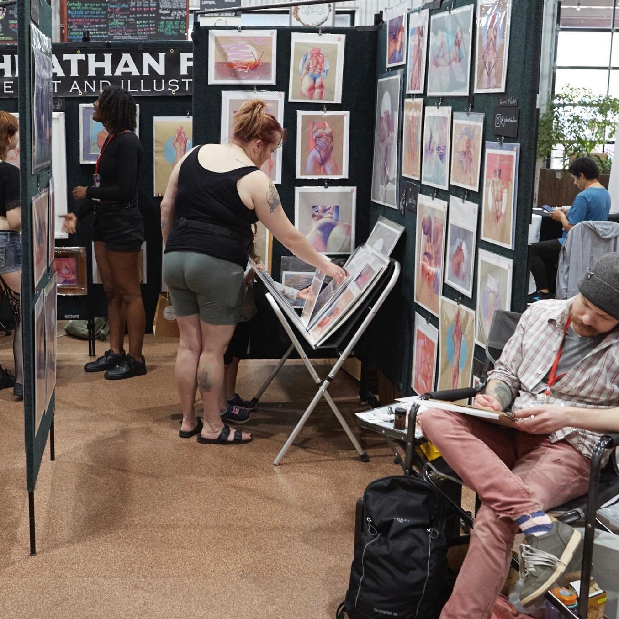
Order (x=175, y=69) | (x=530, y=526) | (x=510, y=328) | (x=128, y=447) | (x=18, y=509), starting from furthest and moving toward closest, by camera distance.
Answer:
(x=175, y=69), (x=128, y=447), (x=18, y=509), (x=510, y=328), (x=530, y=526)

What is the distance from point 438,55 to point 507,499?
6.83ft

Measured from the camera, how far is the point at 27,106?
8.23 feet

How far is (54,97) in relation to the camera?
17.8 feet

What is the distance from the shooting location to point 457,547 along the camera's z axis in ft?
8.84

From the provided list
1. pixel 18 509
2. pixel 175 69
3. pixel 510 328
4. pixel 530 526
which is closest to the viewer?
pixel 530 526

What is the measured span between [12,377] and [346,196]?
234 centimetres

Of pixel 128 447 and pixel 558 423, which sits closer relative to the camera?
pixel 558 423

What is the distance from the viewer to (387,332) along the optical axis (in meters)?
4.37

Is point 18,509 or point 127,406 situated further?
point 127,406

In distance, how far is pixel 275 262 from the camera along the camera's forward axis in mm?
4689

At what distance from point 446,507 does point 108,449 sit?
80.4 inches

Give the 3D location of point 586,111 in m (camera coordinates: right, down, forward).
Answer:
(2.49, -1.78, 7.28)

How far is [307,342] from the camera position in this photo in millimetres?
4128

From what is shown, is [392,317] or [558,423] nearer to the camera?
[558,423]

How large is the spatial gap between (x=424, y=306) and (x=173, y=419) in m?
1.56

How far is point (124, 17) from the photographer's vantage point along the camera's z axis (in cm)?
822

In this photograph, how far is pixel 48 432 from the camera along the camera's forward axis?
3481 millimetres

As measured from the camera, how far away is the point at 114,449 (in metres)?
3.99

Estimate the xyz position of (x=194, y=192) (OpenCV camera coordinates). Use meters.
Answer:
(-0.52, -0.53, 3.64)

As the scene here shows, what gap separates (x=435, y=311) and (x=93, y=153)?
9.70ft

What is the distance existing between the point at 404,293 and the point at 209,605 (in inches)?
78.8

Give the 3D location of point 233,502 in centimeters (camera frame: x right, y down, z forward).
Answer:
(-32, 82, 342)
